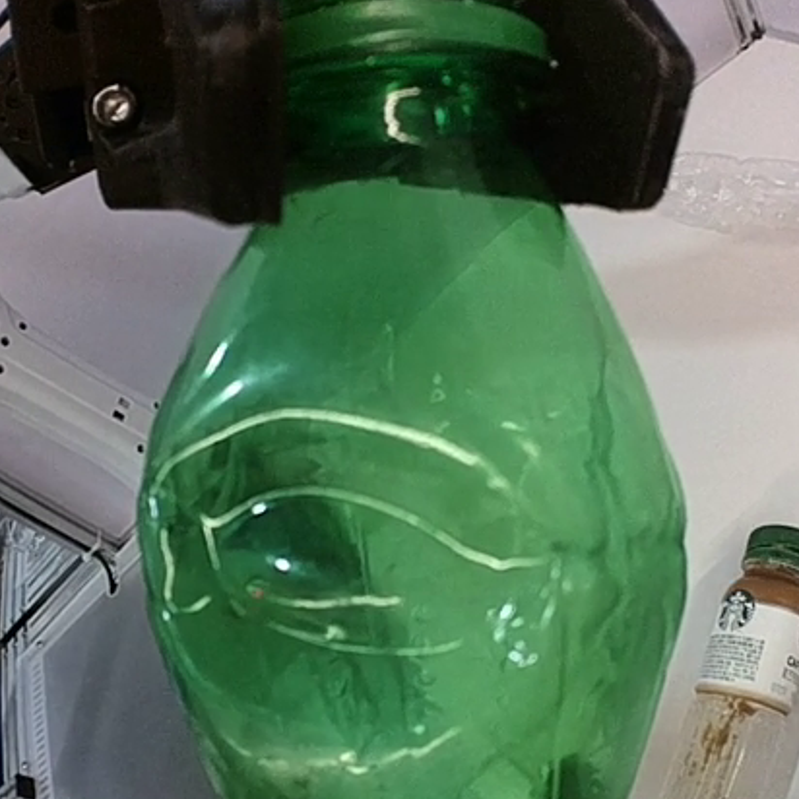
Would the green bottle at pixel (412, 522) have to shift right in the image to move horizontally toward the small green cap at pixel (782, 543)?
yes
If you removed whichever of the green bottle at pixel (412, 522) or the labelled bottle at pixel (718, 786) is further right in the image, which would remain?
the green bottle
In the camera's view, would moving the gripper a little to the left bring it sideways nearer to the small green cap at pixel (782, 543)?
no
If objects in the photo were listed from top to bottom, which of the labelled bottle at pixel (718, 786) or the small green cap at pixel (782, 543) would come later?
the labelled bottle
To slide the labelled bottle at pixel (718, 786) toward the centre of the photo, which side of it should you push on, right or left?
right
